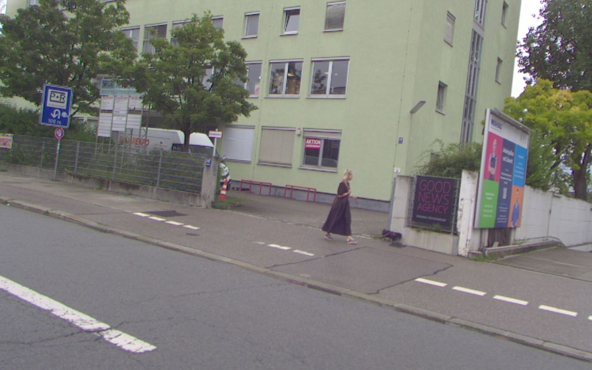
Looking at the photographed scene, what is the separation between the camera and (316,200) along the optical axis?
25495 mm

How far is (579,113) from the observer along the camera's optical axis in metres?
17.4

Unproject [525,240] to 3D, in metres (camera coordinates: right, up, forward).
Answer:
(6.69, -1.57, 14.85)

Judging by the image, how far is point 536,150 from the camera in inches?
633

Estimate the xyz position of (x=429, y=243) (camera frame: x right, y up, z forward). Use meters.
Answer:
(3.23, -1.35, 12.32)

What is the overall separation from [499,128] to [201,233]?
750 cm

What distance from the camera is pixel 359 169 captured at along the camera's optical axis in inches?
946

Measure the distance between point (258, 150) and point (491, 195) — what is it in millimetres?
17319

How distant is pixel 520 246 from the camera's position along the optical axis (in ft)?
47.6

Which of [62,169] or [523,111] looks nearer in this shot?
[523,111]

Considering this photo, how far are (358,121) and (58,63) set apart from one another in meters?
13.3

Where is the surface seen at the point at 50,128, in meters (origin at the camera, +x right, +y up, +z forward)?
(-10.47, 2.32, 22.86)

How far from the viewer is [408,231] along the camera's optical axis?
12712 millimetres

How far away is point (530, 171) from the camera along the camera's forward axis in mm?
16148

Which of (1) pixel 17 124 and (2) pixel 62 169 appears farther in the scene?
(1) pixel 17 124

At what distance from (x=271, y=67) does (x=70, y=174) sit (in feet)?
38.1

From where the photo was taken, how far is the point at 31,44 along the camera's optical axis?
24.0 metres

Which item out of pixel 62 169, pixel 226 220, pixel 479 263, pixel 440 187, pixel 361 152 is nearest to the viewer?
pixel 479 263

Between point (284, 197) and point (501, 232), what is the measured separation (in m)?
14.1

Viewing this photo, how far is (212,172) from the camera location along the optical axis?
1694 cm

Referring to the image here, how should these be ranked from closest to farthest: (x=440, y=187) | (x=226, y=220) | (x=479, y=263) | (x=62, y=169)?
(x=479, y=263) → (x=440, y=187) → (x=226, y=220) → (x=62, y=169)

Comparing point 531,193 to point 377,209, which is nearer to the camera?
point 531,193

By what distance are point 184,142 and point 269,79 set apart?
7.90 m
